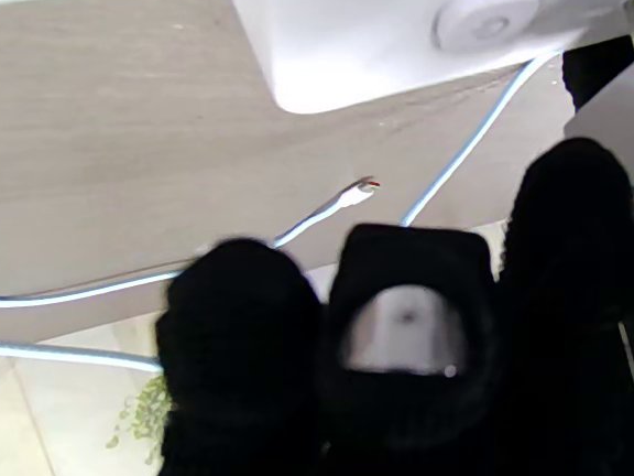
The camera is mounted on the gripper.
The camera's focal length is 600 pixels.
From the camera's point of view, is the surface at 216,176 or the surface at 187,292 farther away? The surface at 216,176
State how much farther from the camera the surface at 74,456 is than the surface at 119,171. 29.0 cm
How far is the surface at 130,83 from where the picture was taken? 15.0 cm
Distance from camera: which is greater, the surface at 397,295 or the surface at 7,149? The surface at 7,149
